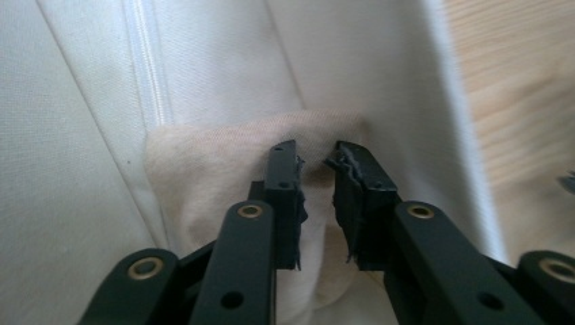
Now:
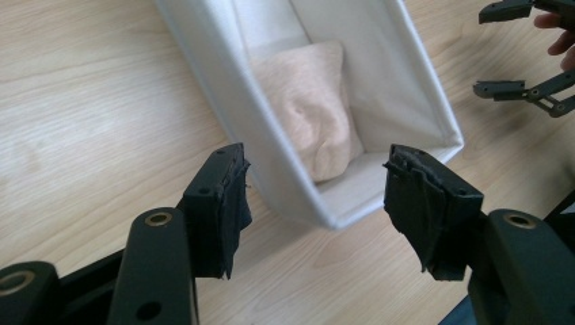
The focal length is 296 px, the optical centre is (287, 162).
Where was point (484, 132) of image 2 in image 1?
[555, 226]
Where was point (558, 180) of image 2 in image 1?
out of view
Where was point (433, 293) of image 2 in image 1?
out of view
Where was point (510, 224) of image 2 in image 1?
on the gripper
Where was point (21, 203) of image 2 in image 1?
out of view
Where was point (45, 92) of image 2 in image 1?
out of view
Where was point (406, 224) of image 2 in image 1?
on the gripper
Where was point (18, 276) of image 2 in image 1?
on the gripper
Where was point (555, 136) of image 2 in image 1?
out of view
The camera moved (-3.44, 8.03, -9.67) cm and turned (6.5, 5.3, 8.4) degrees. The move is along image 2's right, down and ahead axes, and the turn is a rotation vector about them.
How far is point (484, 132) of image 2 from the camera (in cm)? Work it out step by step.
Match in image 1: (555, 226)
Lens distortion: small
Corrected for the turn = (555, 226) rotated by (-6.5, -5.3, -8.4) degrees = (522, 219)
Parallax in y = 219 - 132 = 87 px
Pixels from centre = 219 - 162 = 57 px
Depth = (focal length · move down - pixels from centre · move ahead) / parallax = (296 · 8.03 - 57 · (-9.67)) / 87 = (2376.88 - (-551.19)) / 87 = 2928.07 / 87 = 33.7 cm
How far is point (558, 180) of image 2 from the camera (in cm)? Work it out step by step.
Match in image 1: out of view, so can't triangulate
Estimated depth ≈ 37.3 cm
